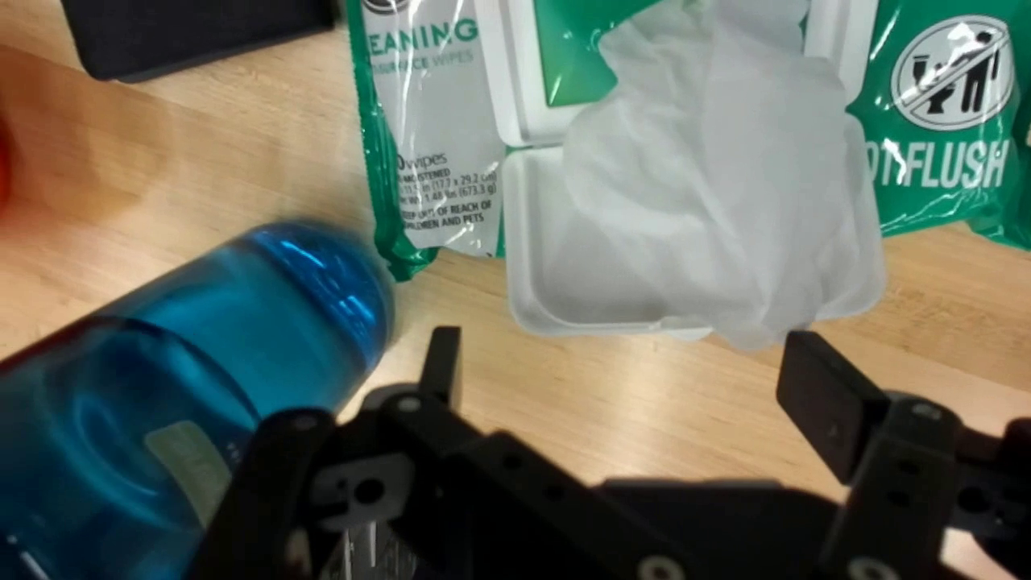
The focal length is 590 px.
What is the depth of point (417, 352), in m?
0.30
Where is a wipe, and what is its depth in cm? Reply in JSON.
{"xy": [718, 171], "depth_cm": 15.9}
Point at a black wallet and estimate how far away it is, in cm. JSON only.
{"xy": [145, 39], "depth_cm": 24.3}
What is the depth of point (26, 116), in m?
0.29
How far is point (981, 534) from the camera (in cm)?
11.6
